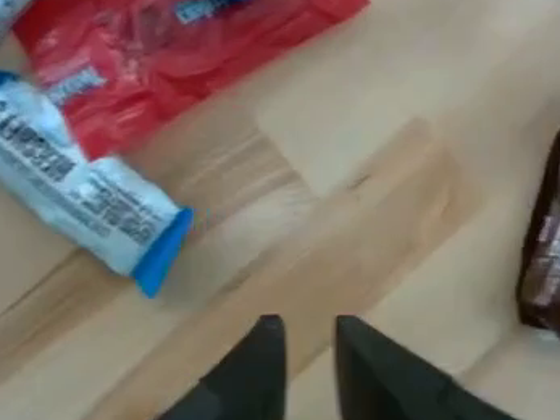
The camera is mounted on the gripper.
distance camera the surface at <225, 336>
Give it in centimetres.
18.8

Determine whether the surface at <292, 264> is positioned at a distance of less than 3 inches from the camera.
No.

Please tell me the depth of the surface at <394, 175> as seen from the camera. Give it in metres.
0.197

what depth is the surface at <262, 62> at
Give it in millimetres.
184

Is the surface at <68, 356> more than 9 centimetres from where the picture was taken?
Yes.

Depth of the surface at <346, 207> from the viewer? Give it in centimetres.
19.4

